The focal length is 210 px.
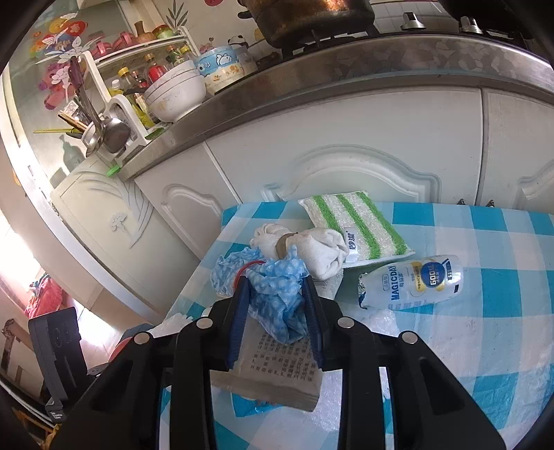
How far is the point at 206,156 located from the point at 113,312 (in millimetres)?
1976

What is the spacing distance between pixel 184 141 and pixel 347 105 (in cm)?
26.4

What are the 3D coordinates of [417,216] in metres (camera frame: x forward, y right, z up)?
(0.227, 0.174, 0.016)

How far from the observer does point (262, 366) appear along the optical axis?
0.337 ft

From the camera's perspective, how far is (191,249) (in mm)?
745

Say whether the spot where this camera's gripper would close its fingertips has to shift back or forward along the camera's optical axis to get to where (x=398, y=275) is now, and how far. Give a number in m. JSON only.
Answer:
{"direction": "forward", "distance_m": 0.020}

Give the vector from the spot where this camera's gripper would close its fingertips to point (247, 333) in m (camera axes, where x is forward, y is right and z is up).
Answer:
(-0.010, -0.020, -0.028)

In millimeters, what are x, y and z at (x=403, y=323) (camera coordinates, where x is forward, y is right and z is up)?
(153, 112, -84)

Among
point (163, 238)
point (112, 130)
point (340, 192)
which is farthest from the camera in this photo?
point (163, 238)

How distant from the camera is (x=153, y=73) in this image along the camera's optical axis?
390mm

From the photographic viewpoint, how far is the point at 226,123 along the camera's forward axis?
27.9 centimetres

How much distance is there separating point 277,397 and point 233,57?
601 mm

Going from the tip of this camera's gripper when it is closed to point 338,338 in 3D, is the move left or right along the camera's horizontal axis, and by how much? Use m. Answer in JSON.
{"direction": "right", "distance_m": 0.022}

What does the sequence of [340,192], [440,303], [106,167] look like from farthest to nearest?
1. [106,167]
2. [340,192]
3. [440,303]

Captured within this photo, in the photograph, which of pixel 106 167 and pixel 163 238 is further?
pixel 163 238

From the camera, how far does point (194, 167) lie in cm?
39.2

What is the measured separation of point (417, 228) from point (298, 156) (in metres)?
0.184

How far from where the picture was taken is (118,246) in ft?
1.941

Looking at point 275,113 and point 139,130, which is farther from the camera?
point 139,130

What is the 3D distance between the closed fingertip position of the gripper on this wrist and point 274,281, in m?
0.021

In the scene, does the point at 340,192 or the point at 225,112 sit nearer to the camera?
the point at 225,112

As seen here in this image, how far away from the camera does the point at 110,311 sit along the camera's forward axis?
145.3cm

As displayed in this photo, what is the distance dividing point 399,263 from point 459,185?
6.44 inches

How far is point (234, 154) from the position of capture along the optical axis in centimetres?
33.1

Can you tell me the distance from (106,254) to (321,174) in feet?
2.340

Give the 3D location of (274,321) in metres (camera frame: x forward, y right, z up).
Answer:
(0.104, -0.002, -0.048)

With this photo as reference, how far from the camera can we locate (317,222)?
232mm
